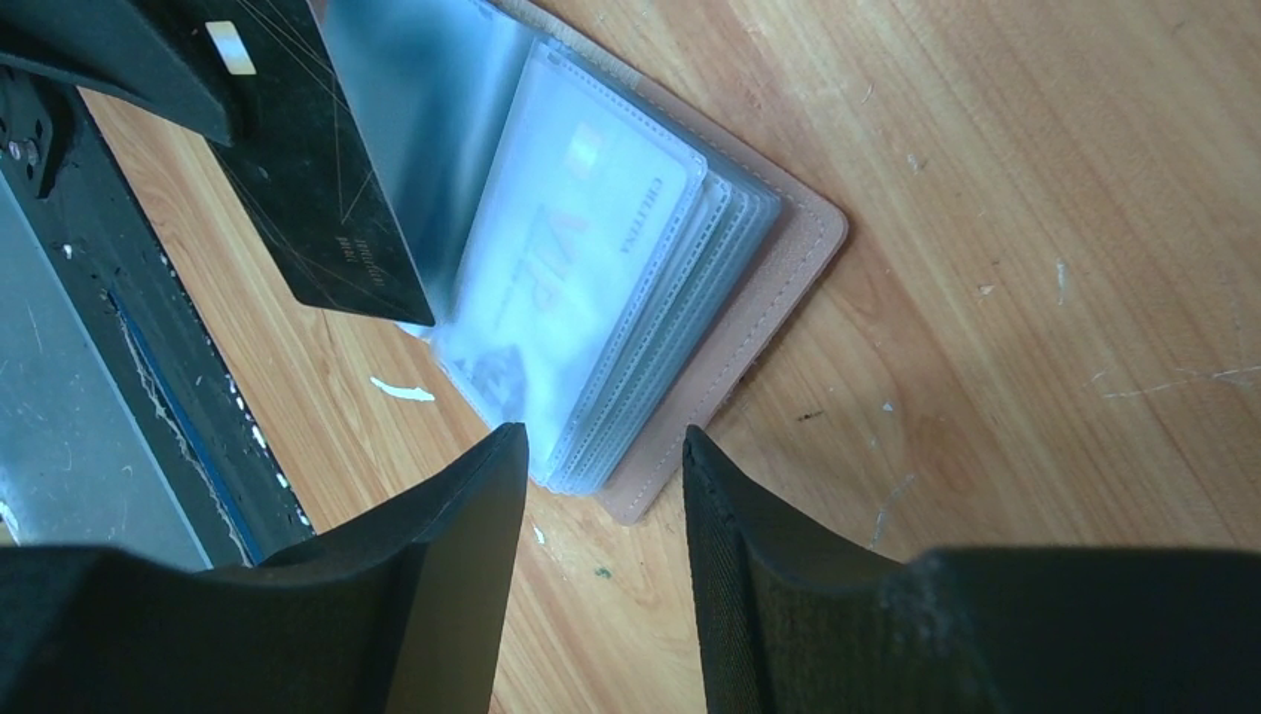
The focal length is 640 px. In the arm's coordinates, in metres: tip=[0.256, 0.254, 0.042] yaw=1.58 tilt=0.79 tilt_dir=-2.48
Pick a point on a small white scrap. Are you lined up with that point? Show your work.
Small white scrap: at (414, 394)
Spot straight below the gripper: (620, 424)
Offset right in the image ~ -0.096 m
Offset up in the image ~ -0.015 m, after correcting for the viewing angle (in raw pixels, the point is above the landing spot)
Image right, in the arm's axes = (cos(yaw), sin(yaw)) = (cos(1.58), sin(1.58)) = (-0.009, 1.000)
Image up, in the arm's axes = (-sin(yaw), cos(yaw)) = (-1.000, -0.009)
Move = offset right * image right + offset up * image up = -0.096 * (-0.009, 1.000) + (-0.015) * (-1.000, -0.009) = (0.016, -0.096) m
Target = tip + move = (0.256, 0.254) + (0.016, -0.096) = (0.272, 0.158) m
Distance to move = sqrt(0.016**2 + (-0.096)**2) = 0.097 m
Lined up (within 0.02 m)? 0.097 >= 0.02, so no
